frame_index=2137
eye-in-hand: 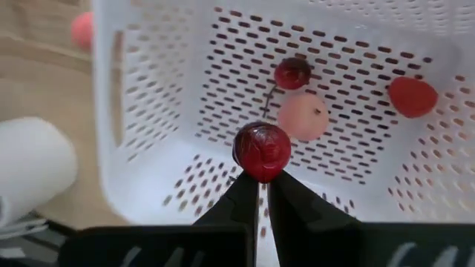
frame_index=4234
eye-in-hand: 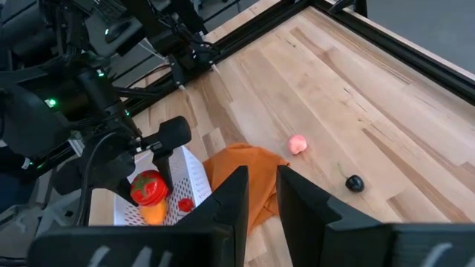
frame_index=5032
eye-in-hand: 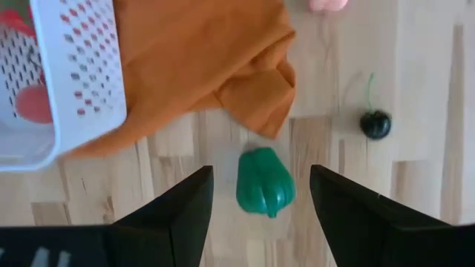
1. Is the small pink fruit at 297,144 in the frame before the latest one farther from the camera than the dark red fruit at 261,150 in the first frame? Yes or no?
Yes
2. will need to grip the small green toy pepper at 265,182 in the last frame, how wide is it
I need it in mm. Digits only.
46
